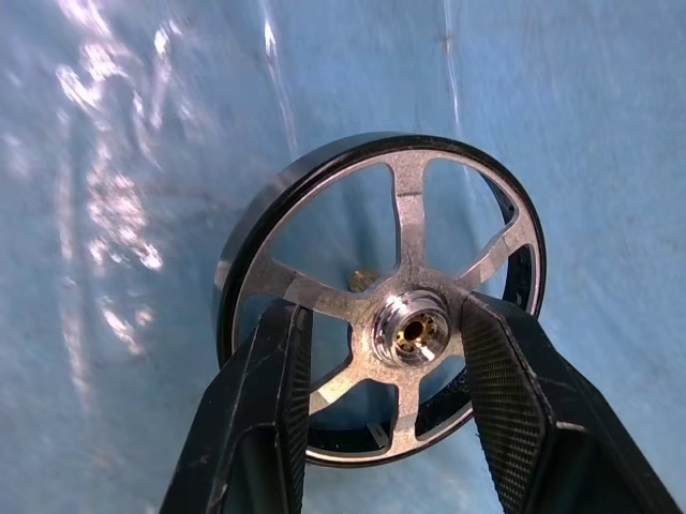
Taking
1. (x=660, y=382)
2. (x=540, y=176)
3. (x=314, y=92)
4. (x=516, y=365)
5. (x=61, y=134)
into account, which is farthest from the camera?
(x=660, y=382)

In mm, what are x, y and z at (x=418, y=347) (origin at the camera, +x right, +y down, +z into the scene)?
(19, 20, 97)

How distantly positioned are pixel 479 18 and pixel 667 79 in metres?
0.094

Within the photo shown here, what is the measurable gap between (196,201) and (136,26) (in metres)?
0.042

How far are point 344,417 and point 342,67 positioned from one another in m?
0.097

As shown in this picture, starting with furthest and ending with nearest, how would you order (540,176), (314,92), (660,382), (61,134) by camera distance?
(660,382) → (540,176) → (314,92) → (61,134)

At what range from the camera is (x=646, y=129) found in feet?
0.540

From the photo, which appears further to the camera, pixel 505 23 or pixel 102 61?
pixel 505 23

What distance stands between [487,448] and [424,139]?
0.062 meters

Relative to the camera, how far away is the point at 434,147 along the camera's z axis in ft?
0.286

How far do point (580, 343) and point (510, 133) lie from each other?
0.083 meters

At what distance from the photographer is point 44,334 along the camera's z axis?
9.3 centimetres

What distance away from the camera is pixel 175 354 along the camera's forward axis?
0.103 m

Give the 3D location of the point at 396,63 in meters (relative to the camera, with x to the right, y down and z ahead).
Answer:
(0.017, -0.058, 0.124)

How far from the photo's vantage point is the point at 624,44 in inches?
6.26

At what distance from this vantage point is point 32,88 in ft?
0.301

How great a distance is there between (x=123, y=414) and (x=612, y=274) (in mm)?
171

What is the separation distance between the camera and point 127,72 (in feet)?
0.321

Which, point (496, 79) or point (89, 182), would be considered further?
point (496, 79)

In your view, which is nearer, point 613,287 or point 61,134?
point 61,134

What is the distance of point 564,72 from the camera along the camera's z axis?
14.8cm

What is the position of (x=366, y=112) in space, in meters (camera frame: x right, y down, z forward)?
(0.008, -0.042, 0.122)

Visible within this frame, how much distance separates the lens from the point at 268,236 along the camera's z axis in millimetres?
82
